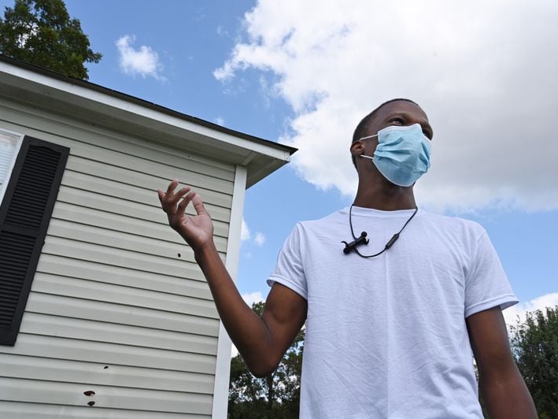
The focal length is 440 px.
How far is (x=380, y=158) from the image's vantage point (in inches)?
68.6

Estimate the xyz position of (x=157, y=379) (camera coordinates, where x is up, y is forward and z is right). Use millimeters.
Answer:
(-1459, 3804, -1043)

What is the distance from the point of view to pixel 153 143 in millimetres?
4603

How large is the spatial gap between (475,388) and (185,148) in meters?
4.01

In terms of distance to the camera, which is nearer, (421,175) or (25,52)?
(421,175)

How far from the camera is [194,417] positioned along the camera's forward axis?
150 inches

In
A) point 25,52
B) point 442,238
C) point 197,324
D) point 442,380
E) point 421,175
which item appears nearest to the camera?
point 442,380

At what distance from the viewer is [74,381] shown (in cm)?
352

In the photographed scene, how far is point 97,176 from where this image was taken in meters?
4.19

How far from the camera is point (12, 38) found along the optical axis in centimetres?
1344

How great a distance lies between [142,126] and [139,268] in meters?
1.43

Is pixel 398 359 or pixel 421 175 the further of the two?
pixel 421 175

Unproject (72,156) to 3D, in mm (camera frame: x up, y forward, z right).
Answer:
(500, 4144, -1948)

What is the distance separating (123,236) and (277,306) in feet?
10.0

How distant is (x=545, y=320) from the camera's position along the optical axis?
2299cm

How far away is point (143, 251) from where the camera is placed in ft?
13.6

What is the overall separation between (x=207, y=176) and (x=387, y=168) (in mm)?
3239

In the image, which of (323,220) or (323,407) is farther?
(323,220)

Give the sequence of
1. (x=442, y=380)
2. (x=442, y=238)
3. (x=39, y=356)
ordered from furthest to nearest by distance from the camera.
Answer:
(x=39, y=356), (x=442, y=238), (x=442, y=380)

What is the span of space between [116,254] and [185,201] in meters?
2.97

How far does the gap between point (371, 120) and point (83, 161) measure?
3162mm

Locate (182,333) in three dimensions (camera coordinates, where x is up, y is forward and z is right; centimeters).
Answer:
(-113, 402, -87)

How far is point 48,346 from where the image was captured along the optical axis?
11.5 ft
